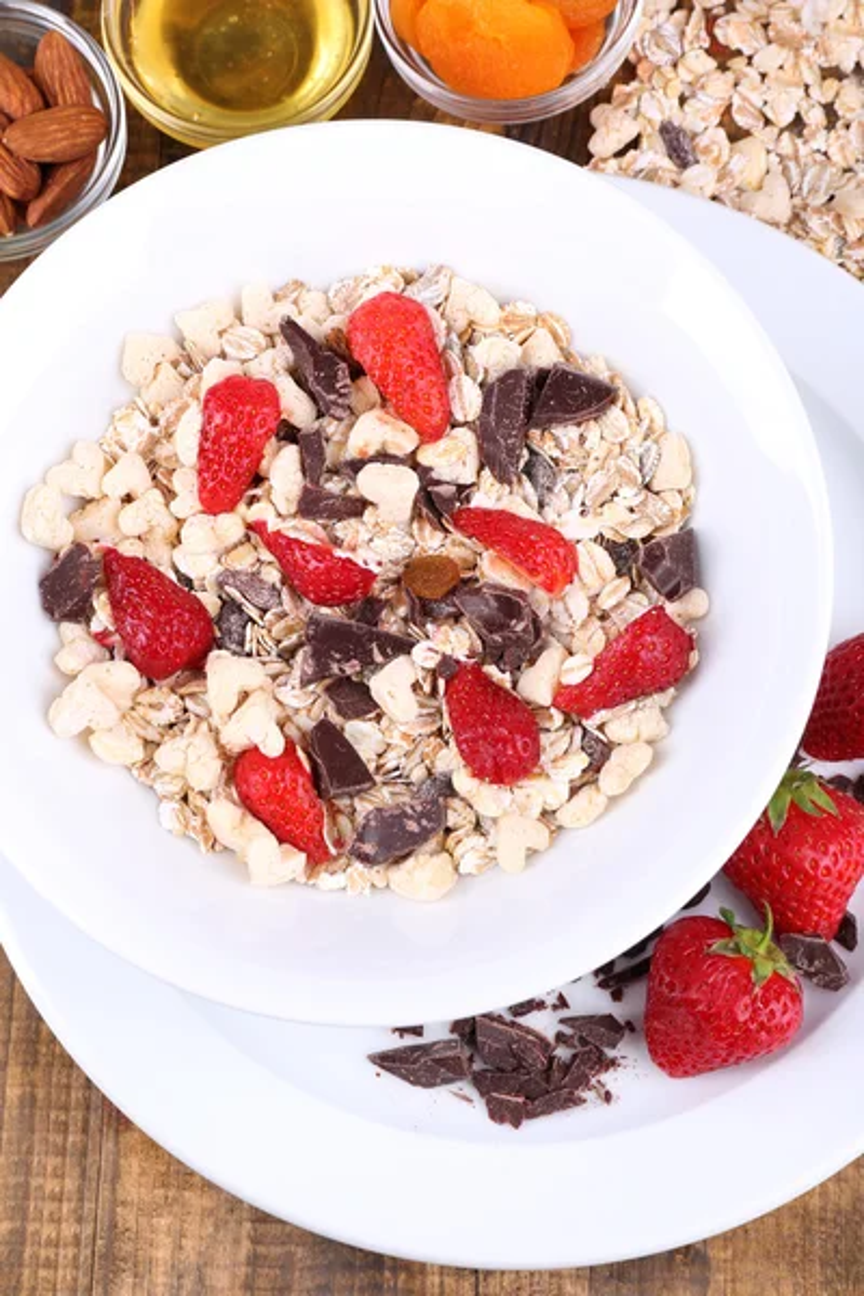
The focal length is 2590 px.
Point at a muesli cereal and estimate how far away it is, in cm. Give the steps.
Location: (372, 584)
Edges: (29, 538), (703, 603)
Size in pixels = sqrt((703 - 29)**2 + (603 - 538)**2) = 677 px
Actual size ~ 15.6 cm
Distance from the camera = focal length * actual size / size in pixels = 2590 * 15.6 / 677 = 59.7 cm
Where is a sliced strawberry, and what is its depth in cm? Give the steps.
Location: (402, 359)
Edges: (372, 299), (439, 437)
Size in pixels = sqrt((439 - 372)**2 + (437 - 299)**2) = 153 px
Actual size ~ 3.5 cm
Distance from the camera = focal length * actual size / size in pixels = 2590 * 3.5 / 153 = 59.2 cm
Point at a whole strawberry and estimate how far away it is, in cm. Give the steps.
Location: (718, 996)
Edges: (659, 1065), (770, 914)
Size in pixels = sqrt((770 - 659)**2 + (1065 - 914)**2) = 187 px
Actual size ~ 4.6 cm
Distance from the camera = focal length * actual size / size in pixels = 2590 * 4.6 / 187 = 63.7 cm
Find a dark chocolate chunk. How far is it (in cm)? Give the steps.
Location: (504, 424)
Edges: (497, 480), (513, 370)
Size in pixels = sqrt((513 - 497)**2 + (480 - 370)**2) = 111 px
Actual size ~ 2.6 cm
Distance from the camera = focal length * actual size / size in pixels = 2590 * 2.6 / 111 = 60.7 cm
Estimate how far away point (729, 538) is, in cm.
60.2
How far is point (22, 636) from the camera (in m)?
0.598
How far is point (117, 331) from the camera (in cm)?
61.1
